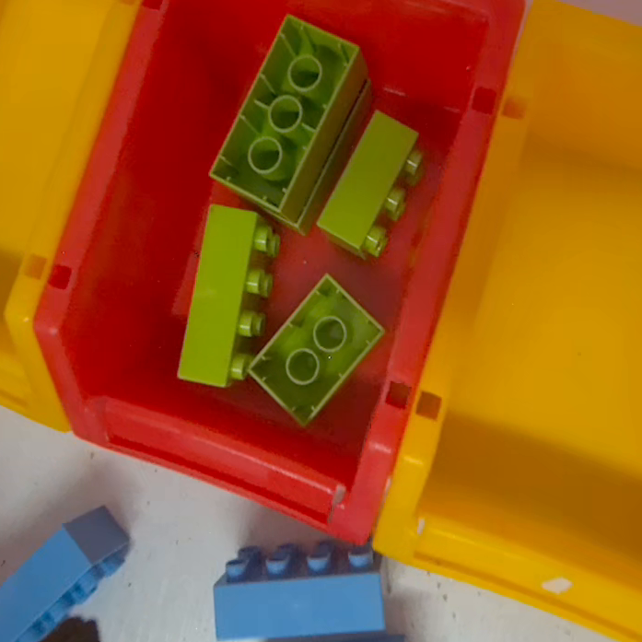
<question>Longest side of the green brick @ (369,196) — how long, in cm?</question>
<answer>4.9 centimeters end to end.</answer>
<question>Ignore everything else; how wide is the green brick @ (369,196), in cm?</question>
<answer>It's about 2.6 centimeters across.</answer>
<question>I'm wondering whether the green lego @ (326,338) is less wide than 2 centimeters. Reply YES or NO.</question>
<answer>NO</answer>
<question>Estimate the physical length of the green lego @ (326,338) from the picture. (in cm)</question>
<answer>Approximately 4.8 centimeters.</answer>
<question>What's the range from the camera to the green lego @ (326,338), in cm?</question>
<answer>Somewhere near 24.6 centimeters.</answer>
